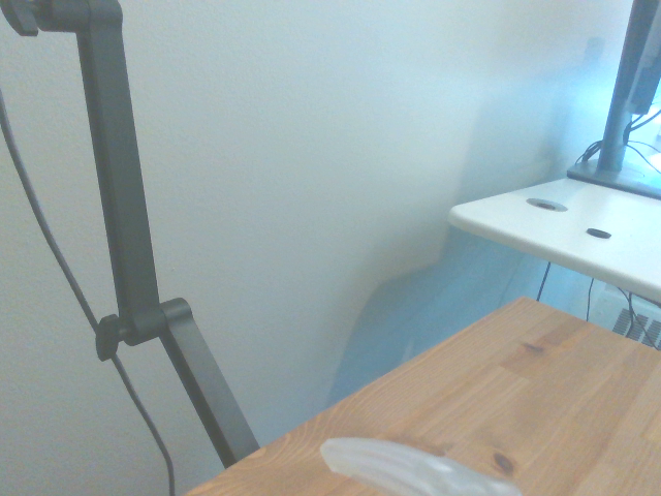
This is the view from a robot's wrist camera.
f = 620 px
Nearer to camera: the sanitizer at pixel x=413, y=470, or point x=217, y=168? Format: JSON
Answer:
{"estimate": "sanitizer at pixel x=413, y=470"}
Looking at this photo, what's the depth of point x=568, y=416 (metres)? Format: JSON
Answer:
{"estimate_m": 0.498}
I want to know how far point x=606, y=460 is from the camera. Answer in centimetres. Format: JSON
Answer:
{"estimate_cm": 45.4}
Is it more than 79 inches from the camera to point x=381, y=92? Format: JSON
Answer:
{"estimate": false}
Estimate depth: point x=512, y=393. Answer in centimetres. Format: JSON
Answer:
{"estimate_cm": 51.7}
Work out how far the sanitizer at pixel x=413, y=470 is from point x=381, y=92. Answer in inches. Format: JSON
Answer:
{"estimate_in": 21.8}
